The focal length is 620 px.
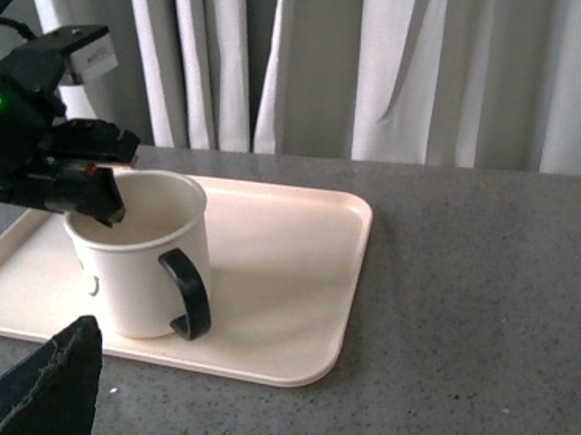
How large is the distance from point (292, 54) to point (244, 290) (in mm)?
247

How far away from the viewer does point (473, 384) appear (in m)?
0.39

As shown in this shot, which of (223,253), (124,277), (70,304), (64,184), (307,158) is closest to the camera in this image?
(64,184)

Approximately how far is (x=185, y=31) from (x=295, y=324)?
0.31 m

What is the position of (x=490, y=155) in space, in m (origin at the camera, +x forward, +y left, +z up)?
(0.617, -0.202, 0.063)

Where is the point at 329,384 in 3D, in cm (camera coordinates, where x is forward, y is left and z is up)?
(39.9, -2.5, -10.7)

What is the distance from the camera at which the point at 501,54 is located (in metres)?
0.55

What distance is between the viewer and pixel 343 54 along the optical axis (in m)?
0.60

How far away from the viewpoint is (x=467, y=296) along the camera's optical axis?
0.46 m

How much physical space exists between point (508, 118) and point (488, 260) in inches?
6.88

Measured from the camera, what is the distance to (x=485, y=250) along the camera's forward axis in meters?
0.51

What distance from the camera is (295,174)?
626mm

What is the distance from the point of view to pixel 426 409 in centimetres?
38.0

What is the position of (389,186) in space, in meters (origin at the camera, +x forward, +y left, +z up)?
(0.600, -0.097, 0.030)

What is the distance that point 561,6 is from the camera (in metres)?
0.52

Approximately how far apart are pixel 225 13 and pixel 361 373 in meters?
0.35

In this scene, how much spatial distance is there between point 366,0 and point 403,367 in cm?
31.6

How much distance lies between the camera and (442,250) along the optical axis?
51.1cm

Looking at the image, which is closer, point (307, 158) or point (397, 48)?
point (397, 48)

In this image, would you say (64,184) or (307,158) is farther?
(307,158)

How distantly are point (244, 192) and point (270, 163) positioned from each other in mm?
69

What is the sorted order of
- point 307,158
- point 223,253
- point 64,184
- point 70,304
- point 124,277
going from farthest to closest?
point 307,158, point 223,253, point 70,304, point 124,277, point 64,184

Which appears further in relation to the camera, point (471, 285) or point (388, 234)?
point (388, 234)
